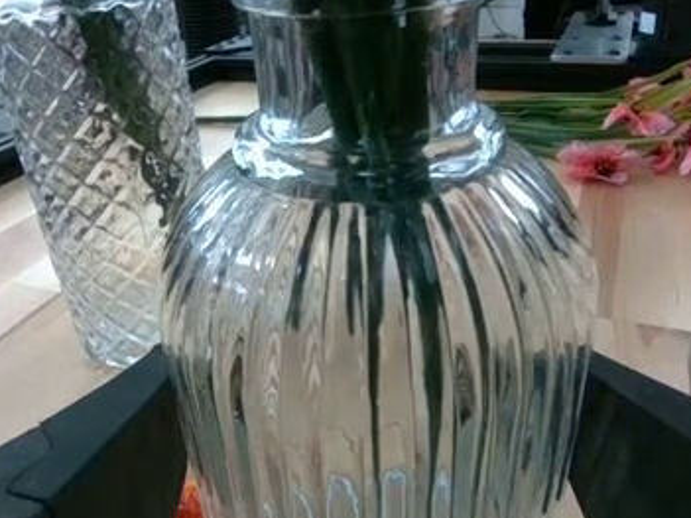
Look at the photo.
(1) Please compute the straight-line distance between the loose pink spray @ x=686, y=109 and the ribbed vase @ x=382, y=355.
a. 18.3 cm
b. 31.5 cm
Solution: b. 31.5 cm
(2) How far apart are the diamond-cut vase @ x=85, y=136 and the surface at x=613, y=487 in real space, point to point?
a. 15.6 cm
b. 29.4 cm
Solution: a. 15.6 cm
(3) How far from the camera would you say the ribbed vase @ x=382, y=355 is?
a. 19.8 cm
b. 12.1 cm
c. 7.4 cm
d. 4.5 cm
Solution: c. 7.4 cm
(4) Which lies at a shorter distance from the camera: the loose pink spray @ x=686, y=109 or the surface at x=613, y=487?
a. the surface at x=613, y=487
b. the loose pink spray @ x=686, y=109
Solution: a. the surface at x=613, y=487
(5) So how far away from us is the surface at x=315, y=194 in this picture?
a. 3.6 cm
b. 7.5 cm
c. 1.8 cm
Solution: b. 7.5 cm
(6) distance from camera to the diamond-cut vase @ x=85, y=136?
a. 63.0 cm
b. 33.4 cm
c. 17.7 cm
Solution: c. 17.7 cm
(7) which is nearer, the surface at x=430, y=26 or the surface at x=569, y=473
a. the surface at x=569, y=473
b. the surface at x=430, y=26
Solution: b. the surface at x=430, y=26
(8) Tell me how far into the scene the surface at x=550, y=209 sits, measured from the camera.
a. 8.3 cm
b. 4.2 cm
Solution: a. 8.3 cm
